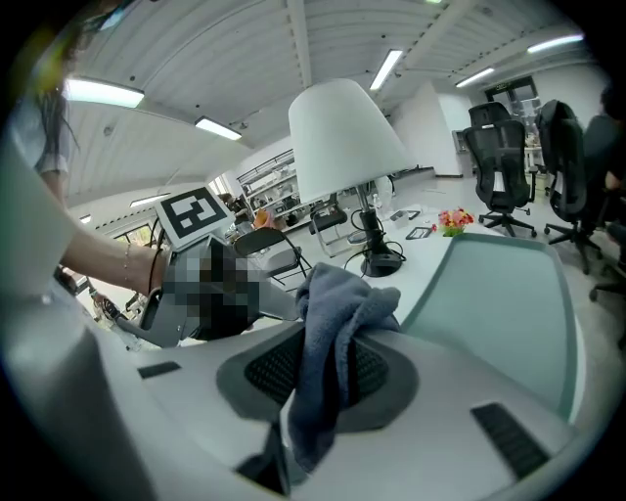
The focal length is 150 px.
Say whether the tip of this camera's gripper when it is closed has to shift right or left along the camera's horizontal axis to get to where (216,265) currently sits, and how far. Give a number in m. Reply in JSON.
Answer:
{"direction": "left", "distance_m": 0.084}

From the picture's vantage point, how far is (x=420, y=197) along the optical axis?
2.72 m

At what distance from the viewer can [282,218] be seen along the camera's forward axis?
3.88 meters

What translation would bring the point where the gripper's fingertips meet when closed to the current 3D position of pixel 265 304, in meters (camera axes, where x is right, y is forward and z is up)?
(-0.046, 0.032, -0.003)

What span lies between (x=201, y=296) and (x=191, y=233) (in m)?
0.05

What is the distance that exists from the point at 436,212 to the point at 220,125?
307.4cm

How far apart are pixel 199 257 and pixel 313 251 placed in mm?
2179

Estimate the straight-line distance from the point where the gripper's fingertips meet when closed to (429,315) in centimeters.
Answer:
18.6

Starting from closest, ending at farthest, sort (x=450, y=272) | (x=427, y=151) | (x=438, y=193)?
1. (x=450, y=272)
2. (x=438, y=193)
3. (x=427, y=151)

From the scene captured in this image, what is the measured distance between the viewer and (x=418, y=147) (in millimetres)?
3539

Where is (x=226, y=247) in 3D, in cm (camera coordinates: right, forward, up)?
(-8.3, 12.1, 0.2)

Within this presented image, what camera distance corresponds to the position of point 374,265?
284 mm

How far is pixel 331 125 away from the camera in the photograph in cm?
16.3

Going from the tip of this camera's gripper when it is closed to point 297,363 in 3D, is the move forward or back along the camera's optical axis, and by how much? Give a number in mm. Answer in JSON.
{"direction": "back", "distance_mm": 24}

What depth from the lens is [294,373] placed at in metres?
0.08

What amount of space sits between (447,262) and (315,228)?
150.2cm

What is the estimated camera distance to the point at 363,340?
74 millimetres

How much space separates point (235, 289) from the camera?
4.84 inches

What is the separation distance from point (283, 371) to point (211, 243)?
0.370ft

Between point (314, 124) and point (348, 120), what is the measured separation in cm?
4.8

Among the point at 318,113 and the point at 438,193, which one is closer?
the point at 318,113

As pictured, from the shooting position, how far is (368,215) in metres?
0.28

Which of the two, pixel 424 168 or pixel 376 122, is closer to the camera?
pixel 376 122

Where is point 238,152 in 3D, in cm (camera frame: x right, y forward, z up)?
(-212.9, 324.4, 257.9)

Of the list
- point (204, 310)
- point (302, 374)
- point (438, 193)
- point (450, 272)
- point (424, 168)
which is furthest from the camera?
point (424, 168)

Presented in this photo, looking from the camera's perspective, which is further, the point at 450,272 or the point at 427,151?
the point at 427,151

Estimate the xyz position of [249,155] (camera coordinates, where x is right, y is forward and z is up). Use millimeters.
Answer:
(-1988, 3664, 2737)
